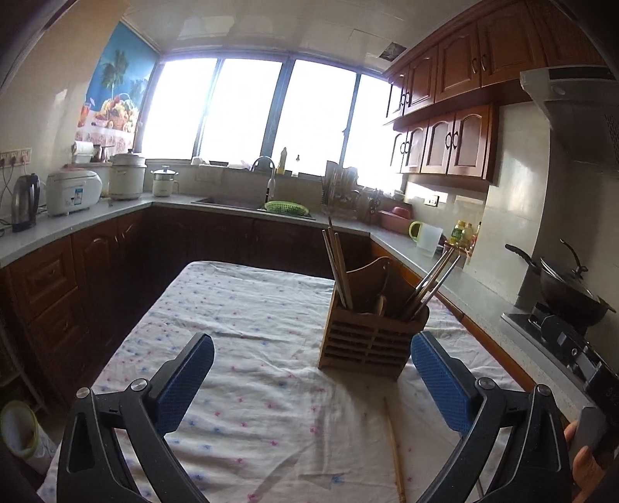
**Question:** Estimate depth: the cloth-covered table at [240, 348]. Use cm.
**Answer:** 37.3cm

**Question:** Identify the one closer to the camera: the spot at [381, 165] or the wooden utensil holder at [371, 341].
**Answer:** the wooden utensil holder at [371, 341]

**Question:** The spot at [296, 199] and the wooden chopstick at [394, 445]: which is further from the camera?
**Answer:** the spot at [296, 199]

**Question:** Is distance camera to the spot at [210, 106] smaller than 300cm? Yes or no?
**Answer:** yes

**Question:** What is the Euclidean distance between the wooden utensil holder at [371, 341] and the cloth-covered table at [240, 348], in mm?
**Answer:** 217mm

